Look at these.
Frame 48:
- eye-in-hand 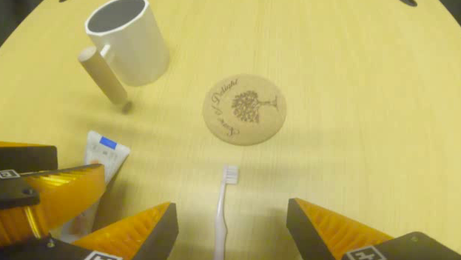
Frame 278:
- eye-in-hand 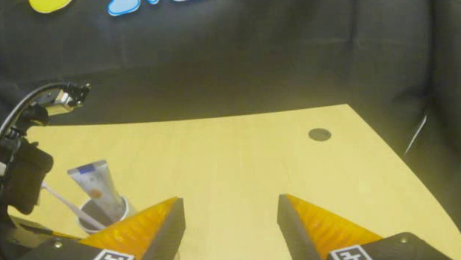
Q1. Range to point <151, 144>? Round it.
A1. 0.61 m

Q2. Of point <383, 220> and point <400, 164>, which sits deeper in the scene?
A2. point <400, 164>

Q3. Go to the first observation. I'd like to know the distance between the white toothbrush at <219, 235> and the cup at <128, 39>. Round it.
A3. 0.25 m

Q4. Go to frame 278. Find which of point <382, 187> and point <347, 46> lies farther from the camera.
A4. point <347, 46>

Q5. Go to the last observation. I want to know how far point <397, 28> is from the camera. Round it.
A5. 0.45 m

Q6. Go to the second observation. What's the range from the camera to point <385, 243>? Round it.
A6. 0.07 m

